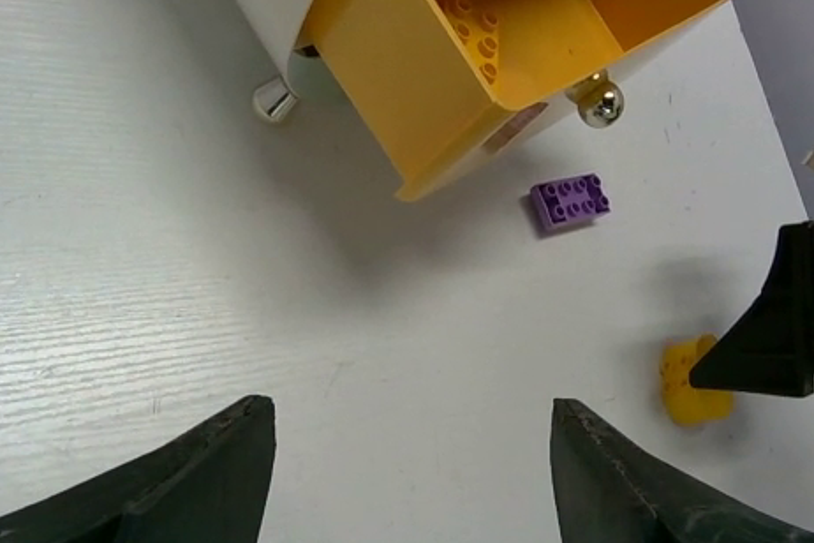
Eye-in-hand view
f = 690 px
Q1. Quick check: is the purple brick seen at 566,203 narrow enough for fingers that open to 0.6 inches?
A1. no

Q2. In the camera's frame, what displacement brings the purple brick seen at 566,203 to where the lego seen at 688,406 is? Give left/right, up/down and forward/back. Report lengths in inches.
A2. 3.6 inches right / 5.7 inches down / 0.4 inches forward

